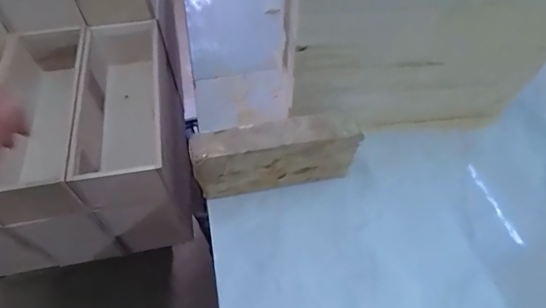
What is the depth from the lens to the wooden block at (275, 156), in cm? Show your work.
Opposite edges: (192, 166), (363, 137)
True span across the view ≈ 22.8 cm
Span in the image = √((363 - 192)² + (166 - 137)²) = 173 px
Focal length ≈ 370 px
Distance from the camera = focal length × true span / span in the image = 370 × 22.8 / 173 = 48.8 cm
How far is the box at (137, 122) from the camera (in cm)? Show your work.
Opposite edges: (105, 24), (136, 252)
True span across the view ≈ 42.8 cm
Span in the image = √((136 - 105)² + (252 - 24)²) = 230 px
Distance from the camera = focal length × true span / span in the image = 370 × 42.8 / 230 = 68.9 cm
